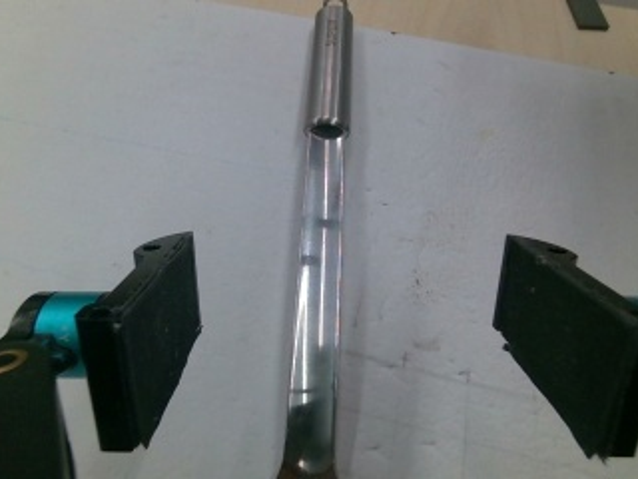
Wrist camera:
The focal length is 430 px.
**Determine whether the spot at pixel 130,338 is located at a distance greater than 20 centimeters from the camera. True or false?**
false

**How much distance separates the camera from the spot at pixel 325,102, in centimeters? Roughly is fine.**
21 centimeters

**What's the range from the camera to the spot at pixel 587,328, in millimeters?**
75 millimeters

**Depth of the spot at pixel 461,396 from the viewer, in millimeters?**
160 millimeters

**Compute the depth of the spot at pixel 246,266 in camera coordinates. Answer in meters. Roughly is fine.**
0.18 meters

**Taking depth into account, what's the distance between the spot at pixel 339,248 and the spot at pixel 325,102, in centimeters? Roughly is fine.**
8 centimeters

